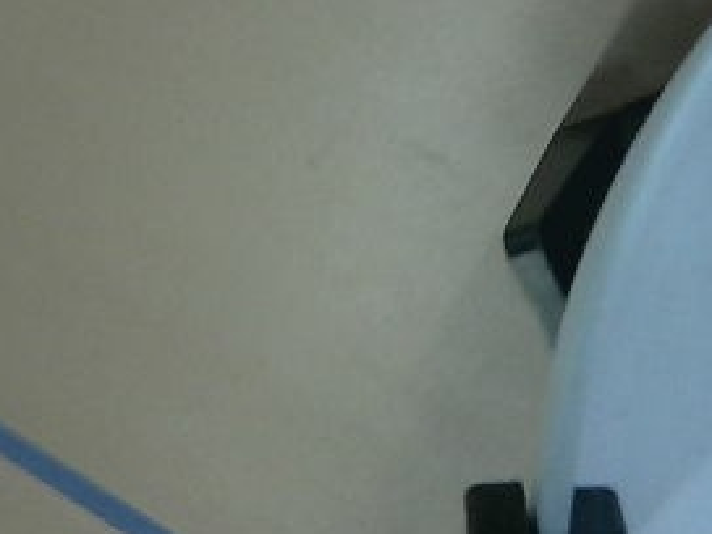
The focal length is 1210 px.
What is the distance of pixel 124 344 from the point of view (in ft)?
1.086

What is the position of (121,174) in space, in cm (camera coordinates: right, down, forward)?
(-5.9, -2.4, 31.2)

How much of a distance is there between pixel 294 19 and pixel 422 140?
1.64 inches

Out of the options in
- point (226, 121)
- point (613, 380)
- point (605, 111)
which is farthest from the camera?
point (226, 121)

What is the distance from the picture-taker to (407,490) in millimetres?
324

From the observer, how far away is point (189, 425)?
33.5cm

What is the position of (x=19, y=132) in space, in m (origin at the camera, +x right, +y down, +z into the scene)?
(-0.086, -0.035, 0.316)

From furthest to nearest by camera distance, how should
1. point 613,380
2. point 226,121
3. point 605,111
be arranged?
point 226,121
point 605,111
point 613,380

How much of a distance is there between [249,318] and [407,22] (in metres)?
0.089

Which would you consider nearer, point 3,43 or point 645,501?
point 645,501

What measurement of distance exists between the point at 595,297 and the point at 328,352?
16.8 cm

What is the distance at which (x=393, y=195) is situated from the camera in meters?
0.294

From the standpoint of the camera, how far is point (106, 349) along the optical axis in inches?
13.12

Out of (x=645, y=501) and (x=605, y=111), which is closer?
(x=645, y=501)

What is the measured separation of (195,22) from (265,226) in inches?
2.11

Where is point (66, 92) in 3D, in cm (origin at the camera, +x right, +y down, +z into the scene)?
(-7.2, -4.4, 30.8)

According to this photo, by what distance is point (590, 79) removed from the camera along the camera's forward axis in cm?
27.1

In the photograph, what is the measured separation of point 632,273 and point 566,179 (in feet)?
0.295

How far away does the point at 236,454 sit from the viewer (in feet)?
1.095

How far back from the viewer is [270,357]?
12.60 inches

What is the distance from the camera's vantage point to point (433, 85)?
28.1cm
